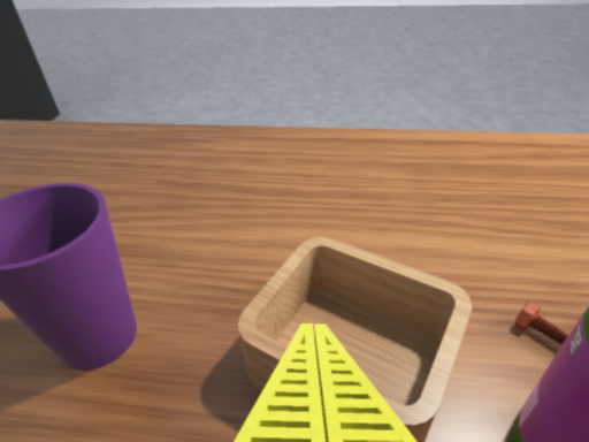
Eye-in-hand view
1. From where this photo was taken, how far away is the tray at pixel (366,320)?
0.259 m
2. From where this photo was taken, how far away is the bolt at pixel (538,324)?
0.244 m
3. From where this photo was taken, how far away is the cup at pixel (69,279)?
0.191 m
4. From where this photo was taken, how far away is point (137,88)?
2.541 m
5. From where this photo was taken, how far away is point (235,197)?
0.372 m
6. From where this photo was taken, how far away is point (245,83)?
2.542 m
